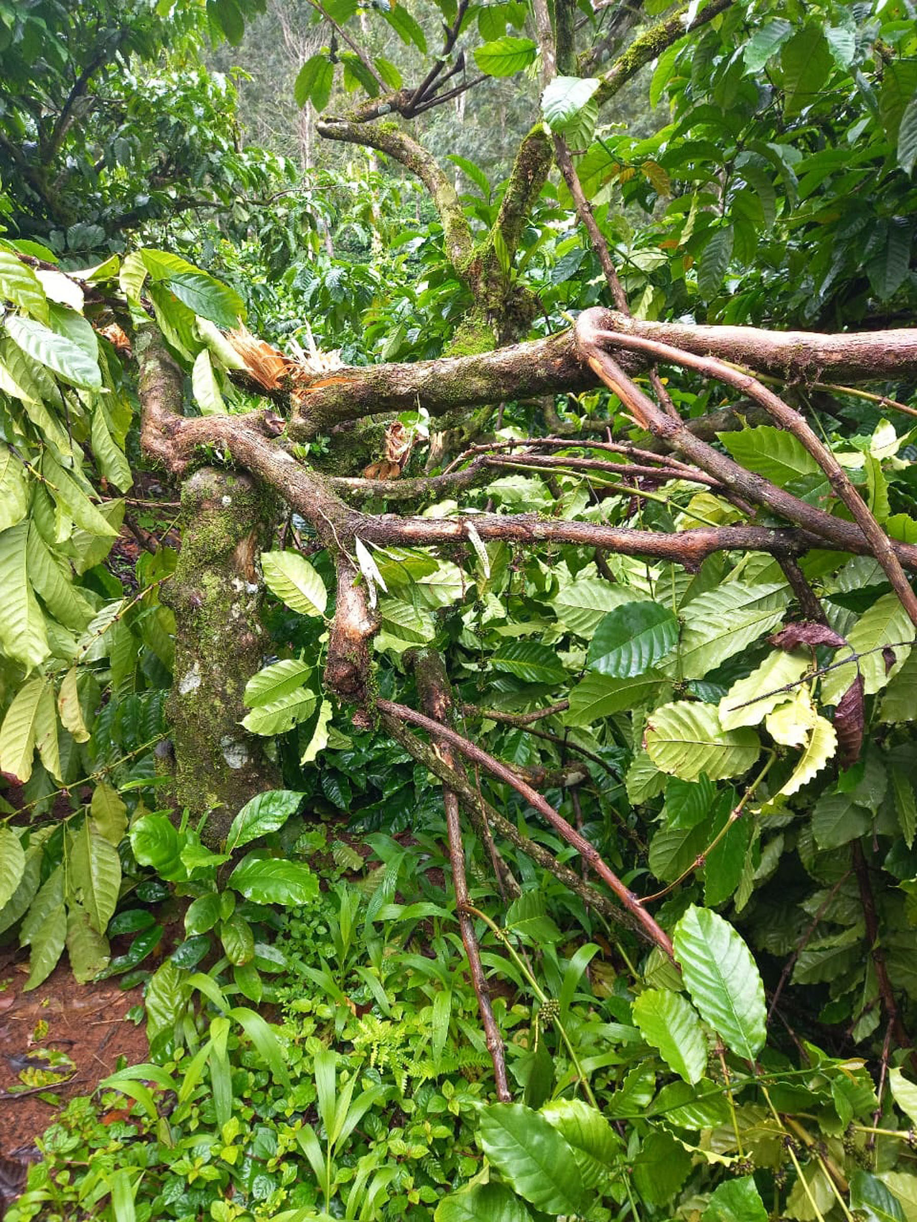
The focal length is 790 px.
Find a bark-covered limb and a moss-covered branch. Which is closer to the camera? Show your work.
Bark-covered limb: pixel (208, 610), depth ≈ 107.2 cm
Moss-covered branch: pixel (419, 168), depth ≈ 181.6 cm
Compare the depths: 107.2 < 181.6
Answer: bark-covered limb
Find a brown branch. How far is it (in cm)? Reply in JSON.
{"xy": [450, 799], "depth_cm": 104.9}
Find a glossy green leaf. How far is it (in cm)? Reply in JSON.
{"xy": [722, 980], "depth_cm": 72.1}
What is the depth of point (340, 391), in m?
1.167
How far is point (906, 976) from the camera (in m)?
0.905
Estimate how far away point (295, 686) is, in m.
0.970
